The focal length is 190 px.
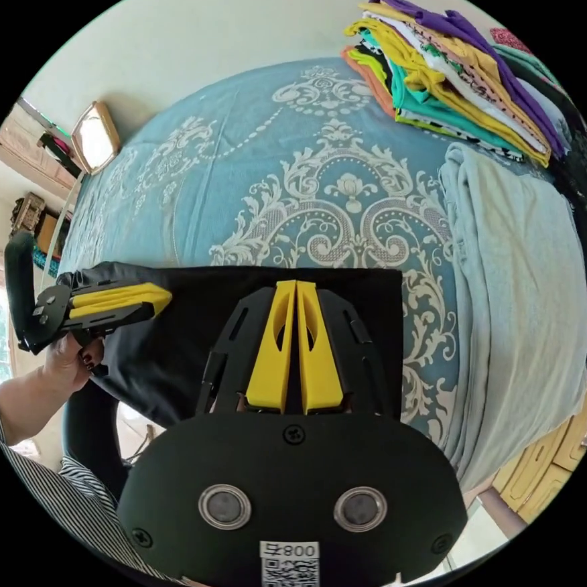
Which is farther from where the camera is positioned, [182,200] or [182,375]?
[182,200]

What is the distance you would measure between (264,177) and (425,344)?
279 mm

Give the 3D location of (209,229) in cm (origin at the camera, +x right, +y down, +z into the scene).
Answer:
(-11.4, -8.7, 23.2)

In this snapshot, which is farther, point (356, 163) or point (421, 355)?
point (356, 163)

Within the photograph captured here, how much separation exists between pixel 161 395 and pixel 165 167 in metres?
0.454

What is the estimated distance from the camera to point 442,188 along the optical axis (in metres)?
0.172

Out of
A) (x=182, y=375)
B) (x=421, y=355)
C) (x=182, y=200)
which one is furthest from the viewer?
(x=182, y=200)

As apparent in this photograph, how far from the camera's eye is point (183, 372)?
0.642ft

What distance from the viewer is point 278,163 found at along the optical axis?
0.227 metres

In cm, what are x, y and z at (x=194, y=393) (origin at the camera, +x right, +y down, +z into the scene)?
(-11.7, 12.0, 18.8)

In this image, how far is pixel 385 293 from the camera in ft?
0.546

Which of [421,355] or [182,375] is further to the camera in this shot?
[182,375]

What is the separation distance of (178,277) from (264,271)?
12.4 cm

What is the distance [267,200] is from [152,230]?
8.82 inches

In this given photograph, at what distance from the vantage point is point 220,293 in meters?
0.204

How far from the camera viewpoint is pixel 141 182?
326 millimetres

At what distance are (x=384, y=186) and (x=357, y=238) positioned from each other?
0.082m

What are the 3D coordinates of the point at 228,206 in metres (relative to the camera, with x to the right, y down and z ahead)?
(-0.088, -0.118, 0.232)

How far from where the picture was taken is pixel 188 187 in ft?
0.869

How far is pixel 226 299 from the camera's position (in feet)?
0.660

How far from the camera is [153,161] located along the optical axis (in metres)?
0.334

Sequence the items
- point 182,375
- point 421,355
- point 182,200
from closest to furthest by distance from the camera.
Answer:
point 421,355
point 182,375
point 182,200

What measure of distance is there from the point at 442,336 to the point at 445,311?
0.025 meters
